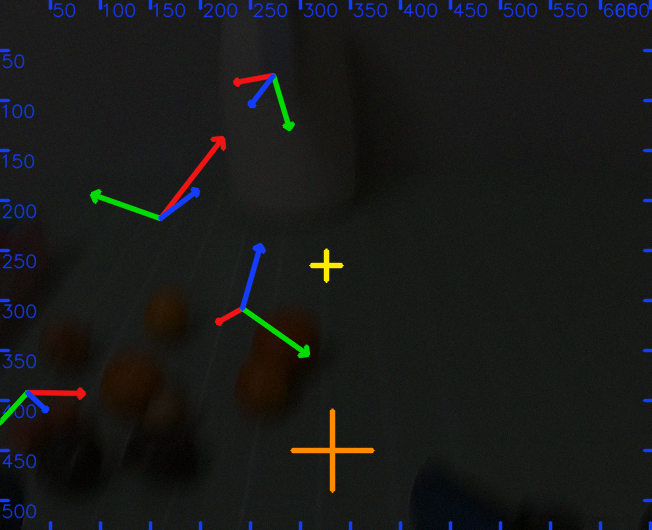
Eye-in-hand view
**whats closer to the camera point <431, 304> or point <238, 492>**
point <238, 492>

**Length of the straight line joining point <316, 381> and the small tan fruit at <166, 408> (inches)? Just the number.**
3.8

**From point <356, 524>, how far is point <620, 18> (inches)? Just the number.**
25.2

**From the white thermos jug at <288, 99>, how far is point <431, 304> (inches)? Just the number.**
8.6

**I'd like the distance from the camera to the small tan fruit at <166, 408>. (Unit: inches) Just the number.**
12.0

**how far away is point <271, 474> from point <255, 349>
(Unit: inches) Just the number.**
3.4

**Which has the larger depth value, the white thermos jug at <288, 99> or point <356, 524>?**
white thermos jug at <288, 99>

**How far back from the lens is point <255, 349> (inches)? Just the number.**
14.0

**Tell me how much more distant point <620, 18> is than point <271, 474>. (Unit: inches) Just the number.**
12.3

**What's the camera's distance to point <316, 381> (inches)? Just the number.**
14.1

